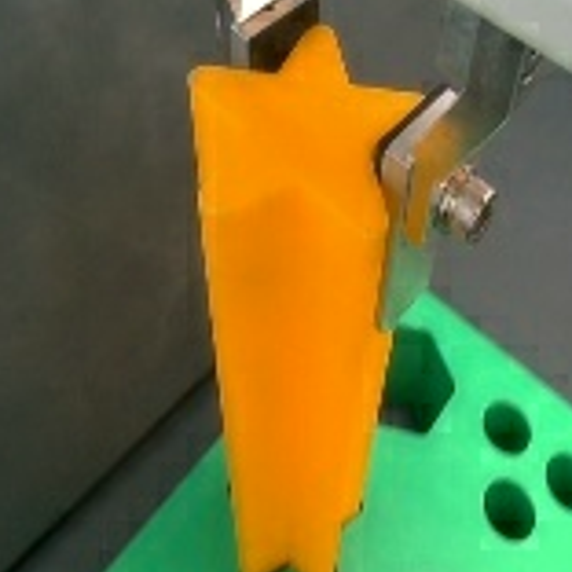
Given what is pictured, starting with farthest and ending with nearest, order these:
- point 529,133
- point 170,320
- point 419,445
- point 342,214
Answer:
point 529,133, point 170,320, point 419,445, point 342,214

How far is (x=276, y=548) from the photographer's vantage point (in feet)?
0.69

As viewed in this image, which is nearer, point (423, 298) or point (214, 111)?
point (214, 111)

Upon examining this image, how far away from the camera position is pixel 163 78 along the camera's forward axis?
1.021 feet

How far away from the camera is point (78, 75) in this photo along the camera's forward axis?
0.930 ft

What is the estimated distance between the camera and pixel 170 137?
0.32m

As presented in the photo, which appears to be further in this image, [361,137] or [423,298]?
[423,298]

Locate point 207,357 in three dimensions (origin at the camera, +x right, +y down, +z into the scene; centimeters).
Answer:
(-4.6, 3.2, 33.7)

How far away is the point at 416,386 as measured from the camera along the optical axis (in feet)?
1.04

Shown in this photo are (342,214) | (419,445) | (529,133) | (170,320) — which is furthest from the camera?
(529,133)

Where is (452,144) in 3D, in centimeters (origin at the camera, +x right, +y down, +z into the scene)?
(3.3, -2.1, 11.4)

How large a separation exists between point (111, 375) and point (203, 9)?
15.8 cm

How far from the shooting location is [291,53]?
145 millimetres

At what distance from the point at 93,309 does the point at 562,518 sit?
0.23 m

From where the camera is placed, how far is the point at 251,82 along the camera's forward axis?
0.439 feet

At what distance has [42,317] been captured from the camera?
0.28 metres

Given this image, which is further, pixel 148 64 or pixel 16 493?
pixel 148 64

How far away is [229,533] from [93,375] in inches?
4.02

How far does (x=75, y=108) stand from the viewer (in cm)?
28.3

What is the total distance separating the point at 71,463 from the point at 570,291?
0.32 meters

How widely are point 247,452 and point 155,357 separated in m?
0.16

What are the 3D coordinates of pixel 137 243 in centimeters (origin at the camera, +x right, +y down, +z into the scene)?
(-7.8, -1.6, 30.6)

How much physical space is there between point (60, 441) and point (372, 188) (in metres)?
0.22
